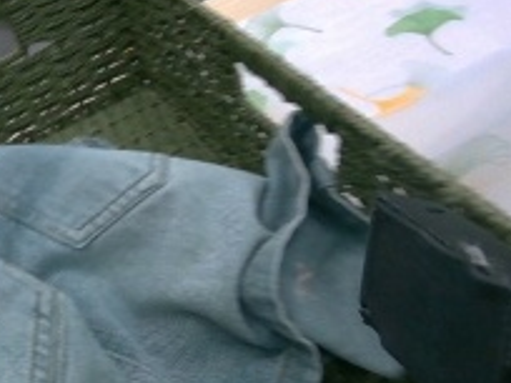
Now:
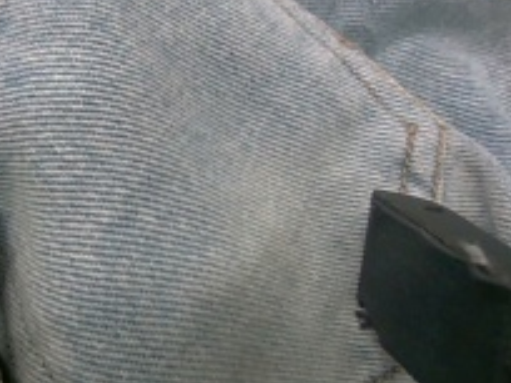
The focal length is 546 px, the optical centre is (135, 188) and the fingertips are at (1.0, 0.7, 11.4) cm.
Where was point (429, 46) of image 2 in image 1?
[62, 275]
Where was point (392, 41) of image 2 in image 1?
[51, 275]
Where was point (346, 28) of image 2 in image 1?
[25, 273]
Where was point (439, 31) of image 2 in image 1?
[68, 268]
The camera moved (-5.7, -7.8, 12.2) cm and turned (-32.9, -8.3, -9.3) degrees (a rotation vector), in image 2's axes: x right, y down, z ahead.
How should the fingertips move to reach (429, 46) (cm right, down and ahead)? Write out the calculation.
Same point in image 1: (62, 275)
Lens distortion: small
With the camera's turn undone = (62, 275) rotated by (32.9, 8.3, 9.3) degrees = (154, -59)
Disparity in x = 154 − 429 = -275 px
Pixels from centre = 154 − 135 = 19 px
Depth = (focal length × move right − pixels from centre × move ahead) / disparity = (546 × (-5.7) − 19 × 12.2) / (-275) = (-3112.2 − 231.8) / (-275) = -3344 / (-275) = 12.2 cm
Right of the camera = (x − centre x) × depth / focal length = (429 − 135) × 12.2 / 546 = 6.6 cm
Down from the camera = (y − centre y) × depth / focal length = (46 − 188) × 12.2 / 546 = -3.2 cm
From the fingertips = (right, down, depth) − fingertips = (6.6, -3.2, 12.2) − (1.0, 0.7, 11.4) = (5.6, -3.9, 0.8) cm
Would the fingertips close on that exact spot? no
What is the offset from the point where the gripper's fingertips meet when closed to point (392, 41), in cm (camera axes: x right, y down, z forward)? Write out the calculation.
Same point in image 1: (51, 275)
Lens distortion: small
With the camera's turn undone = (51, 275) rotated by (32.9, 8.3, 9.3) degrees = (143, -61)
Disparity in x = 143 − 392 = -249 px
Pixels from centre = 143 − 135 = 8 px
Depth = (focal length × move right − pixels from centre × move ahead) / disparity = (546 × (-5.7) − 8 × 12.2) / (-249) = (-3112.2 − 97.6) / (-249) = -3209.8 / (-249) = 12.9 cm
Right of the camera = (x − centre x) × depth / focal length = (392 − 135) × 12.9 / 546 = 6.1 cm
Down from the camera = (y − centre y) × depth / focal length = (41 − 188) × 12.9 / 546 = -3.5 cm
From the fingertips = (right, down, depth) − fingertips = (6.1, -3.5, 12.9) − (1.0, 0.7, 11.4) = (5.1, -4.2, 1.5) cm
Would the fingertips close on that exact spot? no
